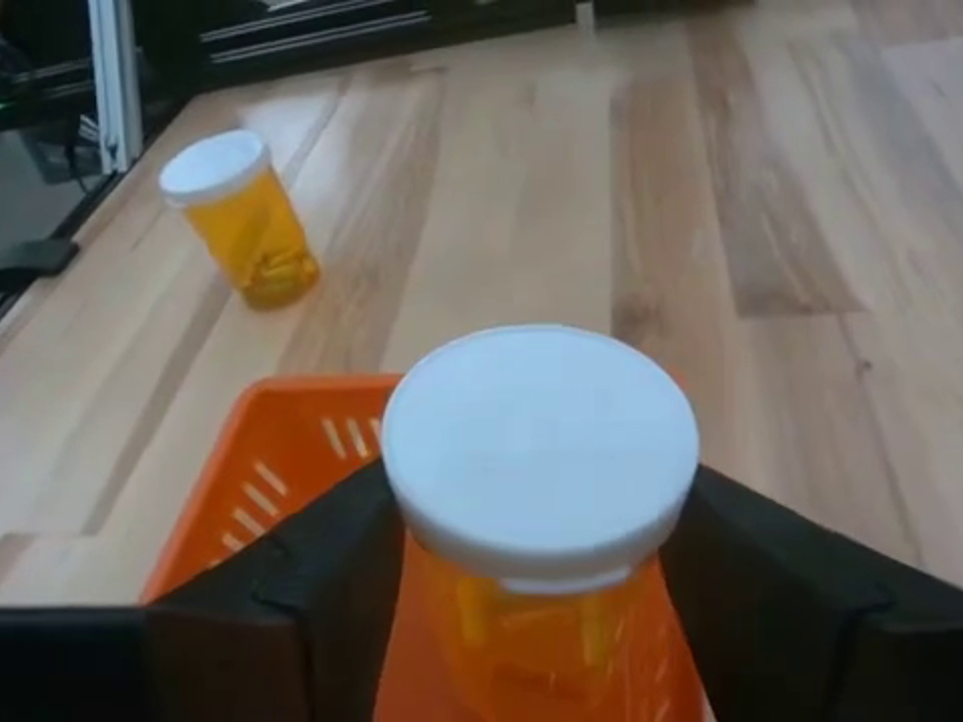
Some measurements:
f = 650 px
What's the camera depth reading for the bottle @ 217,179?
~9.8 inches
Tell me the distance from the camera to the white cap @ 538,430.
~3.6 inches
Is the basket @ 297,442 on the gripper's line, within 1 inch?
no
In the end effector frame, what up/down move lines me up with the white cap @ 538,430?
up by 0.6 inches
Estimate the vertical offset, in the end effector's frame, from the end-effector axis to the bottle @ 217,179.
up by 1.4 inches
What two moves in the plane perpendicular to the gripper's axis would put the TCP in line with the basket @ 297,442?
left by 2.3 inches, down by 1.1 inches
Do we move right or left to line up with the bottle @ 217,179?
left
